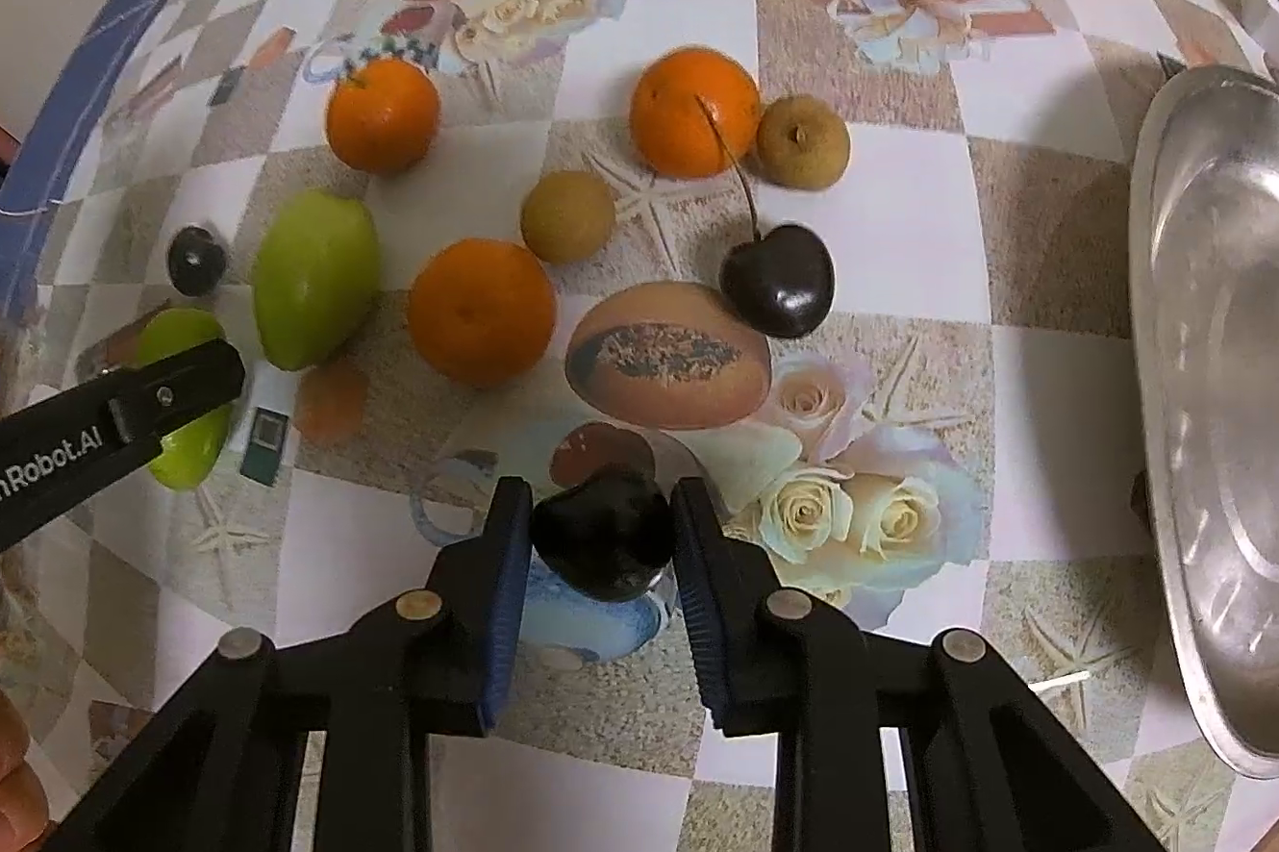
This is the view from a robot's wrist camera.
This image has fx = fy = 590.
Q: Judging by the image, how wide do you think the small round tan fruit is, in inches? No need to be exact.
A: 1 inch
Q: Camera distance of the long stem?
A) 1 inch
B) 2 inches
C) 6 inches
D) 3 inches
A: C
